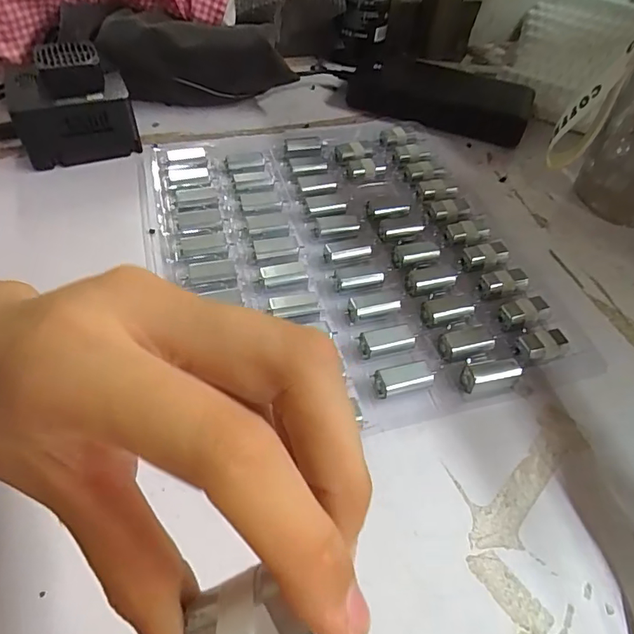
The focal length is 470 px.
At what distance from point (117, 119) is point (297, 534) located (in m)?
0.34

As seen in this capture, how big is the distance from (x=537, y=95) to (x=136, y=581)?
0.48 m

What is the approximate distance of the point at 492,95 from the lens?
1.377 feet

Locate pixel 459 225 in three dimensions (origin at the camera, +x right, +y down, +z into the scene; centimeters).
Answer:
(9.6, -6.1, 31.3)

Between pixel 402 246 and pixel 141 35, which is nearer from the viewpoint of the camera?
pixel 402 246

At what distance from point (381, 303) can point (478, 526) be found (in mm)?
122

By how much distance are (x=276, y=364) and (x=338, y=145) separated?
0.30 m

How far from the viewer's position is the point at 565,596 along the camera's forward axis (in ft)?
0.63

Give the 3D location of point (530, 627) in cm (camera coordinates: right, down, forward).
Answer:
(8.4, 12.2, 18.4)

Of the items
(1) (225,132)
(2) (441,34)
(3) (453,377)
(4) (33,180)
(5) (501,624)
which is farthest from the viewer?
(2) (441,34)

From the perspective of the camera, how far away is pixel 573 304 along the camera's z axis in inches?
11.28

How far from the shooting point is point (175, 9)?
413 mm

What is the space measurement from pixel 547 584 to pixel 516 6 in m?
0.59

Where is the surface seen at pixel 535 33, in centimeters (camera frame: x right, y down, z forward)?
(22.8, -29.6, 48.7)

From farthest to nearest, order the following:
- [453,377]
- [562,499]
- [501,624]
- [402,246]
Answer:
[402,246] > [453,377] > [562,499] > [501,624]

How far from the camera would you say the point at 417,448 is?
21.8cm

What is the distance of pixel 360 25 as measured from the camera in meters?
0.45

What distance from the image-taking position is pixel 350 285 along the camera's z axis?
0.28m

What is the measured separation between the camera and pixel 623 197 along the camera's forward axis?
35.5 centimetres

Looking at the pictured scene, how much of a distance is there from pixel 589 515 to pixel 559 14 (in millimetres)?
527

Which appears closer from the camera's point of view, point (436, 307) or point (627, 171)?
point (436, 307)

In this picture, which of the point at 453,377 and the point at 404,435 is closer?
the point at 404,435

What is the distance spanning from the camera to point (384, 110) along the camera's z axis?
0.42 metres
